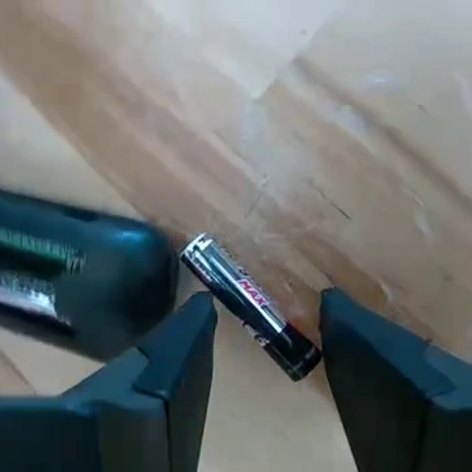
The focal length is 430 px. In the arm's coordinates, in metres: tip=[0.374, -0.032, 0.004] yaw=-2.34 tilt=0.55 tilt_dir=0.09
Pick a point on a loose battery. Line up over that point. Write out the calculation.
Loose battery: pixel (251, 306)
Where the gripper would land: (270, 313)
Error right in the image ≈ 0.002 m
Error up in the image ≈ 0.005 m
Image right, in the arm's axes = (cos(yaw), sin(yaw)) = (cos(-2.34), sin(-2.34)) = (-0.696, -0.718)
Image up, in the arm's axes = (-sin(yaw), cos(yaw)) = (0.718, -0.696)
Move = error right · image right + error up · image up = 0.002 · (-0.696, -0.718) + 0.005 · (0.718, -0.696) = (0.002, -0.005) m
New position = tip + move = (0.374, -0.032) + (0.002, -0.005) = (0.376, -0.037) m
Distance to move = √(0.002² + (-0.005)²) = 0.005 m
Lined up to begin with (within 0.02 m)? 0.005 < 0.02, so yes
